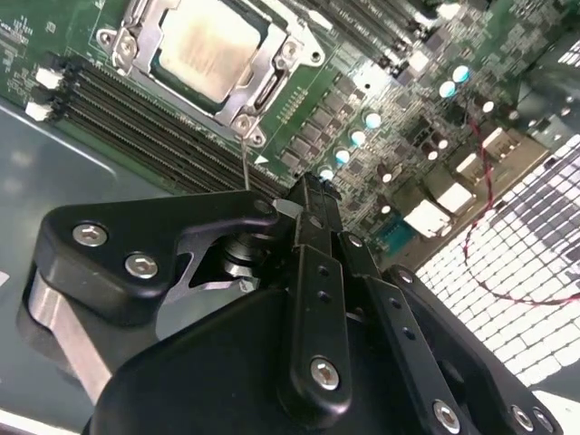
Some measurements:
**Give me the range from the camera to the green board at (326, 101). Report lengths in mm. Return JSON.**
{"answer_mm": 192}

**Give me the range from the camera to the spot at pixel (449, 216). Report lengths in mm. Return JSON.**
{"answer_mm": 204}

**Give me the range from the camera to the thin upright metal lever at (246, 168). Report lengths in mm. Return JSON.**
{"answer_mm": 217}

